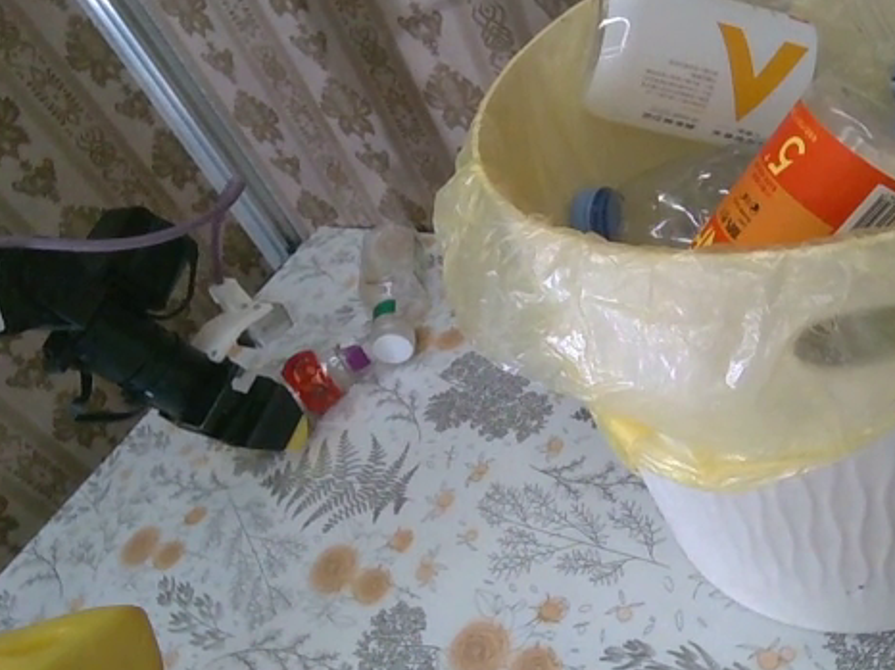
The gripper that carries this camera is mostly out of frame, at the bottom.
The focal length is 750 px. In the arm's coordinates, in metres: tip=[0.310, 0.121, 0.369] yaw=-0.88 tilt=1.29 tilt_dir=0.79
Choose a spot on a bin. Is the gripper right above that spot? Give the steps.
Bin: at (859, 477)
Going straight down, the gripper lands: below the picture
Offset right in the picture ≈ 0.076 m
Offset up in the picture ≈ 0.136 m
Picture right, in the arm's axes = (cos(yaw), sin(yaw)) = (cos(-0.88), sin(-0.88)) = (0.637, -0.771)
Picture up, in the arm's axes = (-sin(yaw), cos(yaw)) = (0.771, 0.637)
Move = offset right * picture right + offset up * picture up = 0.076 * (0.637, -0.771) + 0.136 * (0.771, 0.637) = (0.153, 0.028) m
Goal = tip + move = (0.310, 0.121) + (0.153, 0.028) = (0.463, 0.149) m
Length of the move = sqrt(0.153^2 + 0.028^2) = 0.156 m
Lined up (within 0.02 m)? 0.156 >= 0.02, so no
